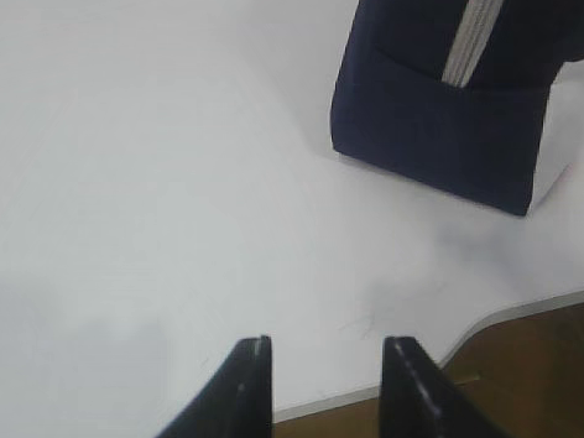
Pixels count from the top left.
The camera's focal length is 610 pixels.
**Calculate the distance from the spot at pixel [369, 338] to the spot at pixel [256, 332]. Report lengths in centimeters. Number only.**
6.4

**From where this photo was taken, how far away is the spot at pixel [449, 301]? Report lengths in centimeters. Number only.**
35.4

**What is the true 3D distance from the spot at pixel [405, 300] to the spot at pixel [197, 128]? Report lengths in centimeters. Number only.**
20.1

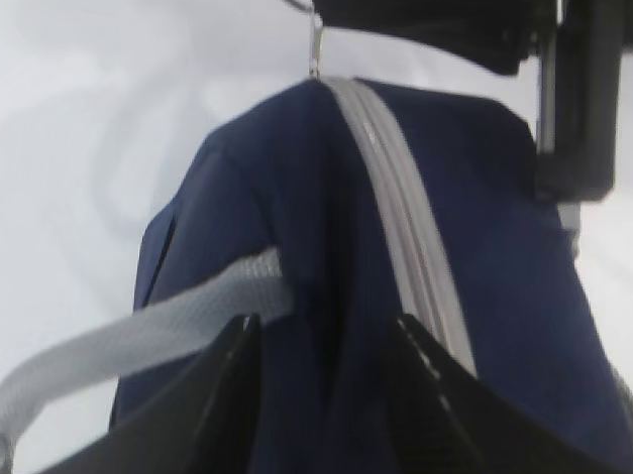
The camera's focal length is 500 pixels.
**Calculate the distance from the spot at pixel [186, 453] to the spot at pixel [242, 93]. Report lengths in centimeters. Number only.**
32.3

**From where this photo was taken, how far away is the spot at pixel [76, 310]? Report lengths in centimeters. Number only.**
31.4

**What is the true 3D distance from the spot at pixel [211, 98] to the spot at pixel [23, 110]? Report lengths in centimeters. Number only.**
12.5

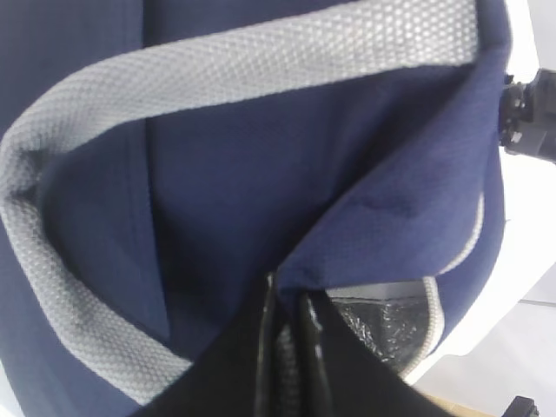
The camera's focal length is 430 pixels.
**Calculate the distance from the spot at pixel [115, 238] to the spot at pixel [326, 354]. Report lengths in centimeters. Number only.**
7.3

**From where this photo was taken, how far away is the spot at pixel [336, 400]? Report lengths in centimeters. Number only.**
6.4

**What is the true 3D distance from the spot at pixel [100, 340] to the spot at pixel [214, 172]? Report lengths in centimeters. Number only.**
5.6

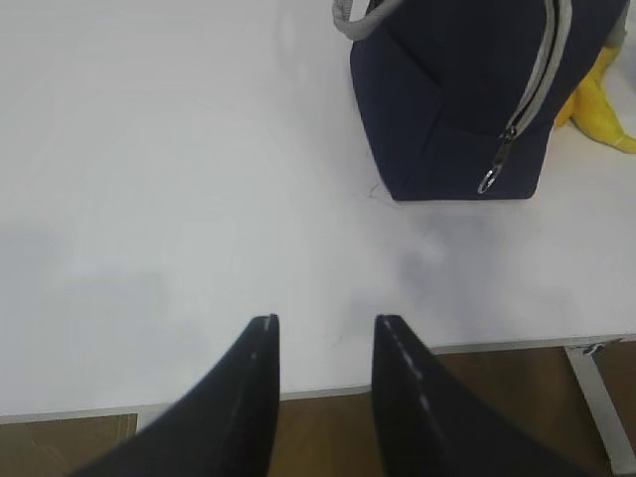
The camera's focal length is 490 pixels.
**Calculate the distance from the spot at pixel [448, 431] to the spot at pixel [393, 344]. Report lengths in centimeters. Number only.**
3.1

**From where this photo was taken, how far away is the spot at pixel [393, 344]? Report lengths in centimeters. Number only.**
10.1

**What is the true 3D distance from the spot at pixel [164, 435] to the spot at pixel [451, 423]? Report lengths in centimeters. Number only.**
4.2

